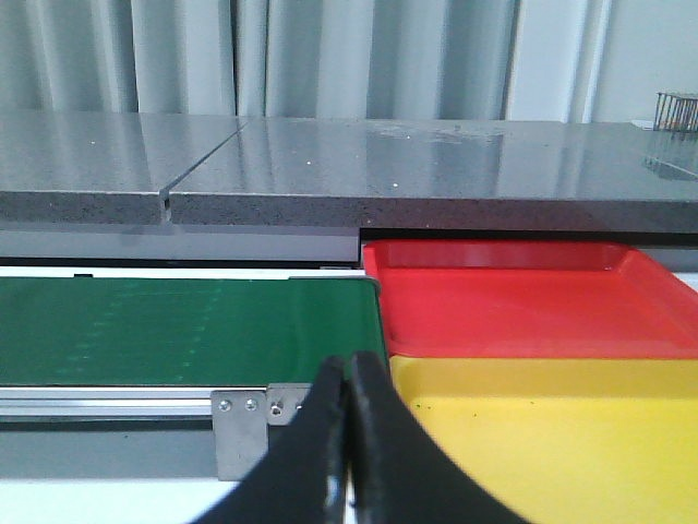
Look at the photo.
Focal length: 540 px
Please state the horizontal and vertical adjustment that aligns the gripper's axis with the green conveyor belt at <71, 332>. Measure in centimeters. To line the gripper up with the green conveyor belt at <71, 332> in its own frame, it should move 19.6cm to the left and 11.6cm down.
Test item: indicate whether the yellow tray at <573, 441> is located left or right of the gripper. Right!
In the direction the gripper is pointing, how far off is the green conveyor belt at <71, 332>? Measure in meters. Still 0.235m.
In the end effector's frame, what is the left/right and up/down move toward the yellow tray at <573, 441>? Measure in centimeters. The sideways and vertical offset from the gripper's axis to the yellow tray at <573, 441> is 15.4cm to the right and 18.8cm down.
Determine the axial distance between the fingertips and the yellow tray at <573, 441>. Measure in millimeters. That'd be 211mm.
